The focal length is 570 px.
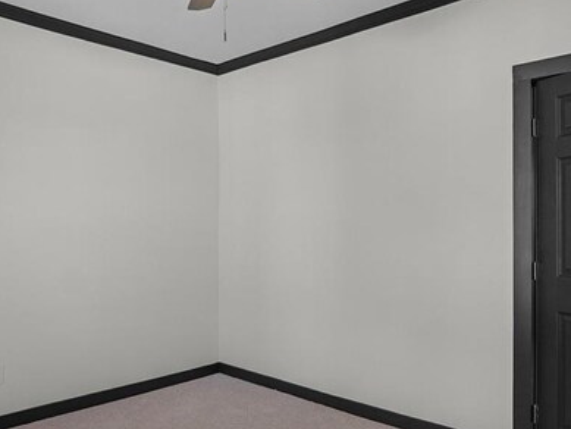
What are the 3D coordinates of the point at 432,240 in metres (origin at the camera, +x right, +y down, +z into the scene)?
(0.86, 0.15, 3.41)

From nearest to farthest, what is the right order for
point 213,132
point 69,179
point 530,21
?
point 530,21 → point 69,179 → point 213,132

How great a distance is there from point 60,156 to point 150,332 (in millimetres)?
1456

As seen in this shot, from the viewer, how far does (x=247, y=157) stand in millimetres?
4530

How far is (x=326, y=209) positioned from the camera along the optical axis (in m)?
3.97

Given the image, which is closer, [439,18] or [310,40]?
[439,18]

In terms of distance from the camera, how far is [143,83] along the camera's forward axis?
13.7 ft

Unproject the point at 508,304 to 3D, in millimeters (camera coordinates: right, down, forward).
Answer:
(1183, 483, 3112)

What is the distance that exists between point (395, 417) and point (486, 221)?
1.34 m

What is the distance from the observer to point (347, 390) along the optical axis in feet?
12.5

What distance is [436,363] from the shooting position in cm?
339

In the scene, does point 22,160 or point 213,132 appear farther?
point 213,132

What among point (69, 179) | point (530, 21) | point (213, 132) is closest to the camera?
point (530, 21)

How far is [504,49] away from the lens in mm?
3145

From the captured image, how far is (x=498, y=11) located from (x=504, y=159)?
0.80 metres

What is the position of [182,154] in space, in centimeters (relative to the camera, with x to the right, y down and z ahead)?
(-82, -47, 446)

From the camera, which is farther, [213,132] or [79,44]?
[213,132]

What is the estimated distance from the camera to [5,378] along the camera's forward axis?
131 inches

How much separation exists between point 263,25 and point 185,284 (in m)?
2.04

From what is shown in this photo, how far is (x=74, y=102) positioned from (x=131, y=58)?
60cm

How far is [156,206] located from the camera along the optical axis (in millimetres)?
4255

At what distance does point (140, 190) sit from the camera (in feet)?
13.6

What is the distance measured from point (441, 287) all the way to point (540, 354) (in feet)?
2.03
